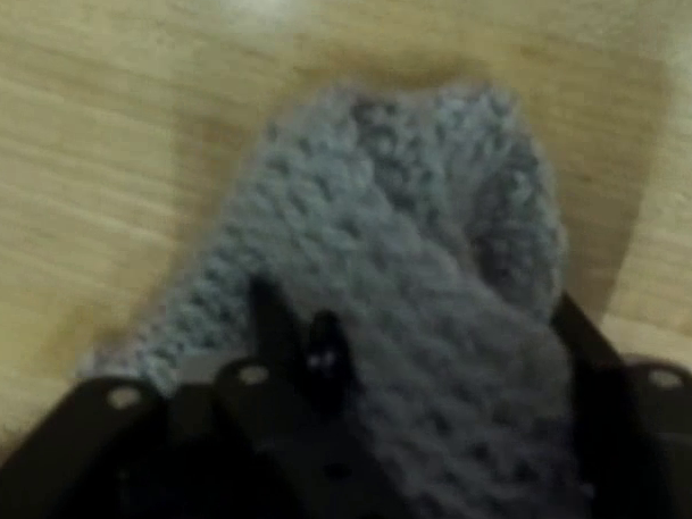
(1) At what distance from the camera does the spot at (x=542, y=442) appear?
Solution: Roughly 0.141 m
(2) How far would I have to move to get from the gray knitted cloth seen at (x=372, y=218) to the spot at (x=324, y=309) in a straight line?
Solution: Roughly 0.018 m
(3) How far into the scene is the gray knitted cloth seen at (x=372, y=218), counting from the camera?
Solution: Roughly 0.143 m
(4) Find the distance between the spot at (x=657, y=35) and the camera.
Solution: Roughly 0.141 m
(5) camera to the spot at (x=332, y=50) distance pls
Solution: Roughly 0.144 m
